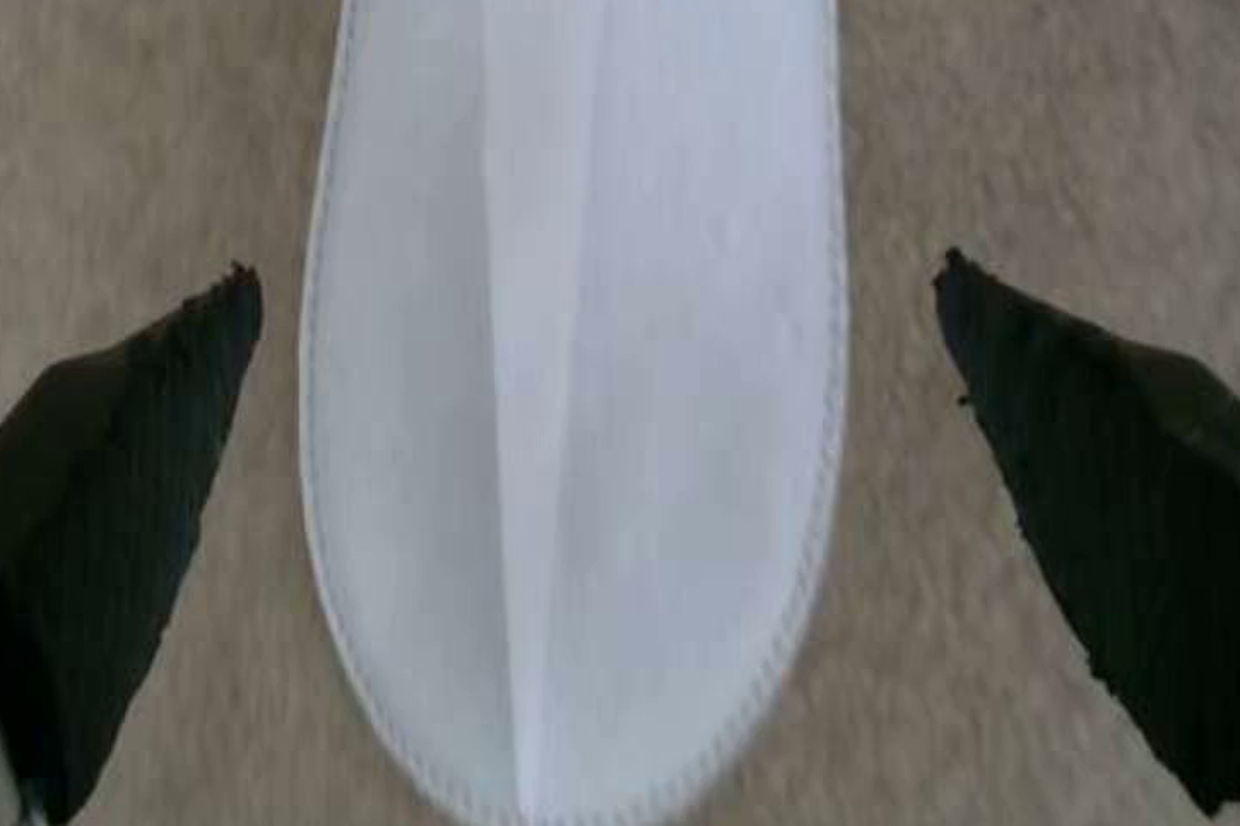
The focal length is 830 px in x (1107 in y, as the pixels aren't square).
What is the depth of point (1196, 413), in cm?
8.4
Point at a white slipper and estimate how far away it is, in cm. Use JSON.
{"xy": [572, 310], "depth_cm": 17.2}
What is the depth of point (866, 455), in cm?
17.0
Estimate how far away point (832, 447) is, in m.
0.169
